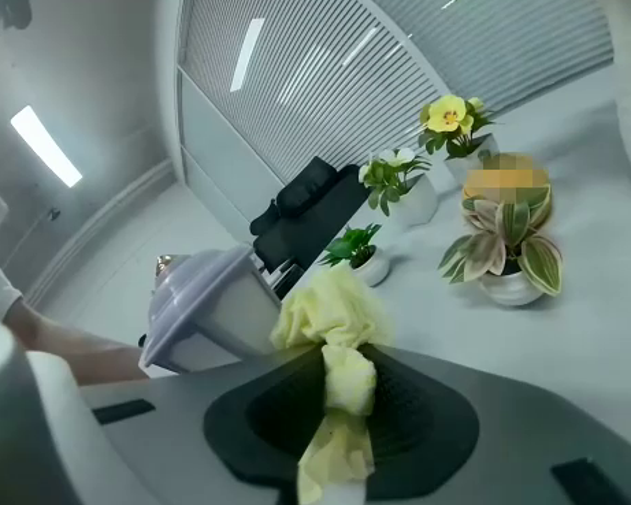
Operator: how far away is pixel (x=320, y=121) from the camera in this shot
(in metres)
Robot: around 0.863 m
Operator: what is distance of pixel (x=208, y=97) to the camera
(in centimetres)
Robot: around 123.6 cm
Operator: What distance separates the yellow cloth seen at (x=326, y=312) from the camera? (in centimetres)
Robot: around 10.3 cm
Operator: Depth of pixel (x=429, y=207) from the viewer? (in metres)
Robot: around 0.313 m
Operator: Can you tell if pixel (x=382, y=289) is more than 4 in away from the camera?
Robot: yes
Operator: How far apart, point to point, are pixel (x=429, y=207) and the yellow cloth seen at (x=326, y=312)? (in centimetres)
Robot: around 30.1 cm
